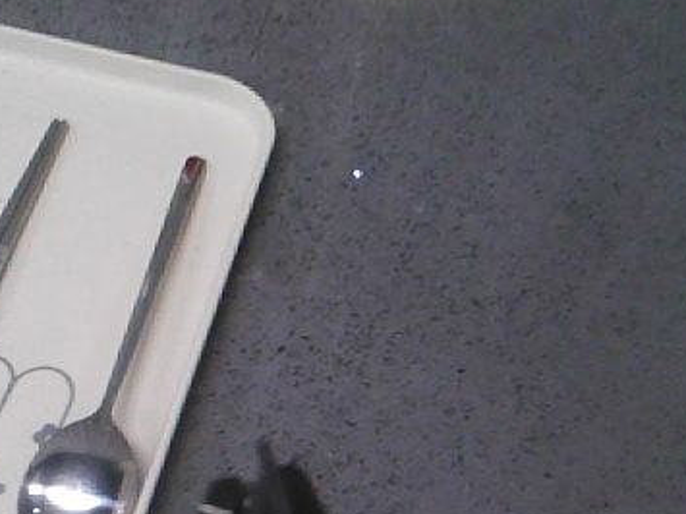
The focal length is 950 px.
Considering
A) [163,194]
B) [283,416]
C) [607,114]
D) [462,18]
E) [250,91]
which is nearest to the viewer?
[283,416]

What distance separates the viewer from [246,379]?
34.3 centimetres

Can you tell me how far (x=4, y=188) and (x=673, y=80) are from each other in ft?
1.060

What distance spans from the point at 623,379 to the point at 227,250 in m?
0.157

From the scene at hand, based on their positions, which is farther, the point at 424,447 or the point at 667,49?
the point at 667,49

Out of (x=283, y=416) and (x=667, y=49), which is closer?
(x=283, y=416)

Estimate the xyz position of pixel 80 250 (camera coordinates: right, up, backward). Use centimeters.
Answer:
(-10.3, 0.3, -36.7)

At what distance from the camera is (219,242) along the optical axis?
37.9 cm

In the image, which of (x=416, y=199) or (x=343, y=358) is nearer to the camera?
(x=343, y=358)

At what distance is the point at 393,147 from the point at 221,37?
0.344 feet

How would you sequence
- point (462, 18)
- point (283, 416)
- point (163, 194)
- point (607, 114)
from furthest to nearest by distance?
point (462, 18) > point (607, 114) > point (163, 194) > point (283, 416)

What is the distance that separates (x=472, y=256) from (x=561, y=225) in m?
0.045

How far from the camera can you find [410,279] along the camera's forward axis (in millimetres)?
385

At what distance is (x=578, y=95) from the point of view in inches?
18.65

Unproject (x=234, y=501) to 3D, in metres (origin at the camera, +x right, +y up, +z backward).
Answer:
(-0.012, -0.027, -0.102)

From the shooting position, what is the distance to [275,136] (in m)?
0.426

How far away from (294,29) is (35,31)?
126mm

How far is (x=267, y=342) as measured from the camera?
355 mm

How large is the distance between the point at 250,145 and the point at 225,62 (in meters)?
0.062

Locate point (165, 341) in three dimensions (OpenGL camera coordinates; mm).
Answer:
(-66, -31, -346)

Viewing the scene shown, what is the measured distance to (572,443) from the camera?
0.348 m

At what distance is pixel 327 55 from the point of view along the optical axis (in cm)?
46.7

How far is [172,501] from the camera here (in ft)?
1.016
